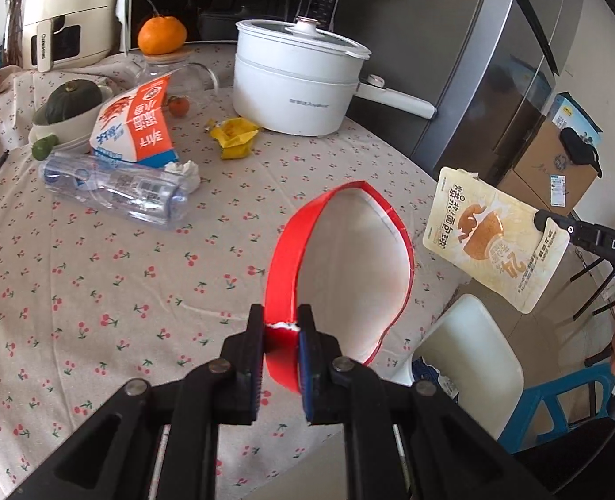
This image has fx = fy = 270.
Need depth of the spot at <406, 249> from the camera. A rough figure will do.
about 18 centimetres

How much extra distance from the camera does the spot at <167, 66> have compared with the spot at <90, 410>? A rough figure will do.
about 18 centimetres

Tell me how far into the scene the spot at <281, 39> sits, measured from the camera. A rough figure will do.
about 28 centimetres

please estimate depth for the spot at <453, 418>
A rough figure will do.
about 6 centimetres

